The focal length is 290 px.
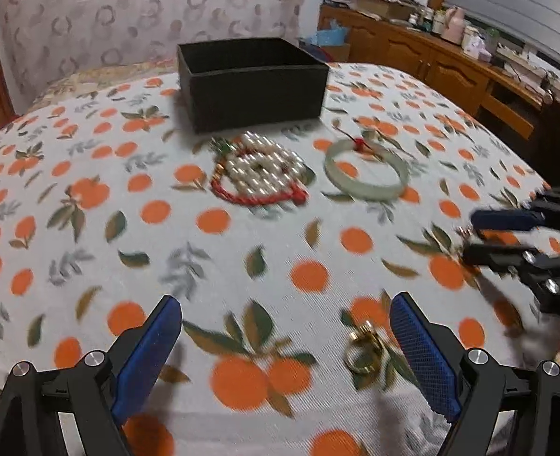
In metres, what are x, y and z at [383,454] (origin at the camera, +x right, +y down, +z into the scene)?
(0.046, 0.103, 0.097)

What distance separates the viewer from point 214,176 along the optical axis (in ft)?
0.663

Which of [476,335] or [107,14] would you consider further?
[107,14]

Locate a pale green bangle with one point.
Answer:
(365, 176)

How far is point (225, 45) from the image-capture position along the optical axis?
294mm

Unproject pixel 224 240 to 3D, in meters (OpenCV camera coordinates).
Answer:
(-0.033, 0.008, 0.171)

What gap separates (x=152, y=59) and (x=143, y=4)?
43.7 centimetres

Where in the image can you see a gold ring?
(363, 354)

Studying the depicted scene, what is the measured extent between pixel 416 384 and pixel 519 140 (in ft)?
5.188

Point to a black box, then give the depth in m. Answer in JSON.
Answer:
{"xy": [252, 83], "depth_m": 0.224}

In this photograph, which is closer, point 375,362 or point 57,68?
point 375,362

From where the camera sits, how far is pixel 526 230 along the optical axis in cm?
16.1

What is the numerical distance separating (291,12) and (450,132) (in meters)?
2.123

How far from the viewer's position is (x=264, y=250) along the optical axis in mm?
169

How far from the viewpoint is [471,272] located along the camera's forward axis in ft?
0.552

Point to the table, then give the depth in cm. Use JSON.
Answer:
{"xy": [50, 257], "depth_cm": 14.6}

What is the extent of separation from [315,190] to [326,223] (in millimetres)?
32

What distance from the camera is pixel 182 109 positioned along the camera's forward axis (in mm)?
278

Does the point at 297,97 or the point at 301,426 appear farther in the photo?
the point at 297,97

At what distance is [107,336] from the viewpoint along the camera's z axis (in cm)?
12.3

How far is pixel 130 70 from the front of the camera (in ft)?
3.624
